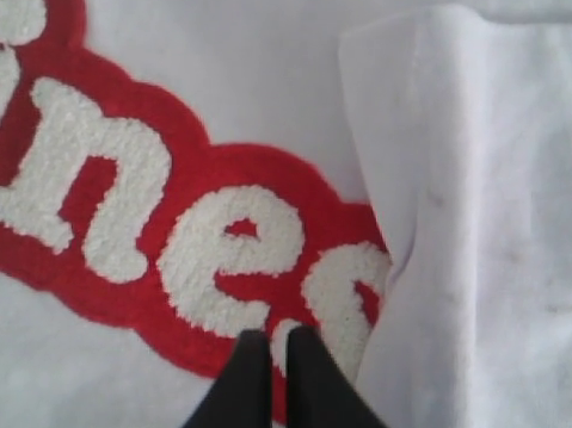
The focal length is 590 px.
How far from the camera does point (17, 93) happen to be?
16.3 centimetres

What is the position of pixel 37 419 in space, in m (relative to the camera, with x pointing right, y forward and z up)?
(-0.072, 0.171, -0.060)

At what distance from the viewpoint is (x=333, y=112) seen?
0.524ft

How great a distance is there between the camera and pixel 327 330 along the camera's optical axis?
165 millimetres

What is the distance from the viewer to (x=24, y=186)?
0.542 ft

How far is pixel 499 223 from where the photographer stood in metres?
0.15

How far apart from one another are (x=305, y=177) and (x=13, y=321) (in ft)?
0.31

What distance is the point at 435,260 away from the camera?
0.14m

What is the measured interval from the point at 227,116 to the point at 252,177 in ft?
0.06

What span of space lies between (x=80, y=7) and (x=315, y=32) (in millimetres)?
64

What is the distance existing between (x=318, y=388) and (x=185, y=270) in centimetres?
8.2

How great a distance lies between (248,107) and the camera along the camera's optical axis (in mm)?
161

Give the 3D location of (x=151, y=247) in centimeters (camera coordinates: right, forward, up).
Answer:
(-3.8, 16.5, -0.9)

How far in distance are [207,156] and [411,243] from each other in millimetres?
60

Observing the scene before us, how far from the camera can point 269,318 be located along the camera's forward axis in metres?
0.17

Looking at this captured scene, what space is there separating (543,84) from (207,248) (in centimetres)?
9.9

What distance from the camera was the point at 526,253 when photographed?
0.497 feet

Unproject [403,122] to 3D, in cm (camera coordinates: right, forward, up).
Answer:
(2.8, 14.0, 2.2)
